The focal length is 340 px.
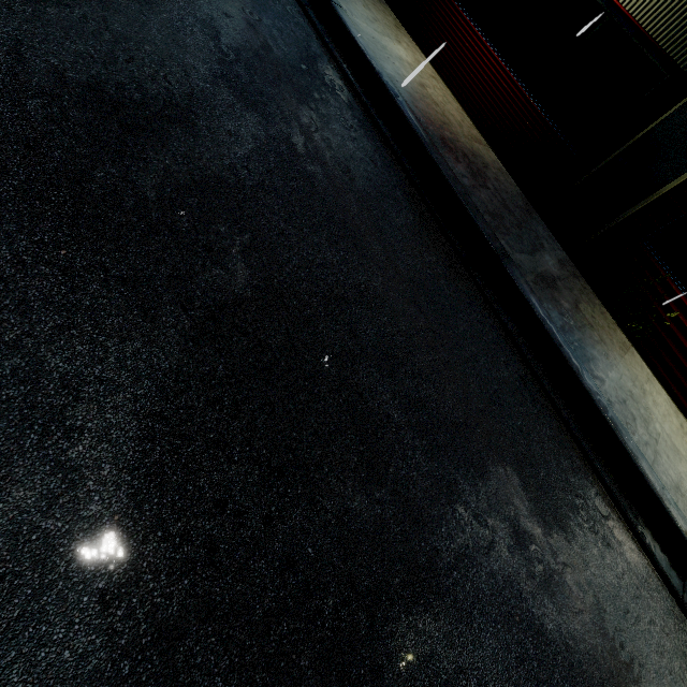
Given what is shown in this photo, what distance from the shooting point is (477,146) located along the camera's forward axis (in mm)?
6371

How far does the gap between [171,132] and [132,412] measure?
2241mm

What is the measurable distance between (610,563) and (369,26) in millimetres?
8529

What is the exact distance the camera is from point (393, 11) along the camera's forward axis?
8336 mm

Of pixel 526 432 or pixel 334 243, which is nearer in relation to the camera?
pixel 334 243

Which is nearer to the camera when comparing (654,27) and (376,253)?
(376,253)

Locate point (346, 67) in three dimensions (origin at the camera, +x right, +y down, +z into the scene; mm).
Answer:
(40, -4149, 5156)

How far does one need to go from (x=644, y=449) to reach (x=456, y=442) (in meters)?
3.05

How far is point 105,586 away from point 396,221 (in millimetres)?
3849

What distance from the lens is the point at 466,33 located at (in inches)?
287

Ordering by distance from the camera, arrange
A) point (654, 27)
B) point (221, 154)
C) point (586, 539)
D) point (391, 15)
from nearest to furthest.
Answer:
point (221, 154)
point (586, 539)
point (654, 27)
point (391, 15)

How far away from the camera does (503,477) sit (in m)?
2.93

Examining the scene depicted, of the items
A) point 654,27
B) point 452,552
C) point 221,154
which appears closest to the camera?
point 452,552

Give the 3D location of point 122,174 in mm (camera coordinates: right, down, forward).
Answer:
(-1452, -1113, 2262)

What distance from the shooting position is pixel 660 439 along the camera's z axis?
457 cm

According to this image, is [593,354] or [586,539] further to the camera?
[593,354]

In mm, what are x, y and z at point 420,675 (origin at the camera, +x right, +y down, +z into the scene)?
(409, 1770, 1830)

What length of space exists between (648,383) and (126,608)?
22.9ft

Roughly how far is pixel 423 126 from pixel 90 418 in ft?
18.6

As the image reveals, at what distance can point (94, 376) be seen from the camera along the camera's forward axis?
166cm

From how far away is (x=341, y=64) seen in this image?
512 cm

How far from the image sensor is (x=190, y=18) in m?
3.57

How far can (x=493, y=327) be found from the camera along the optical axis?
159 inches
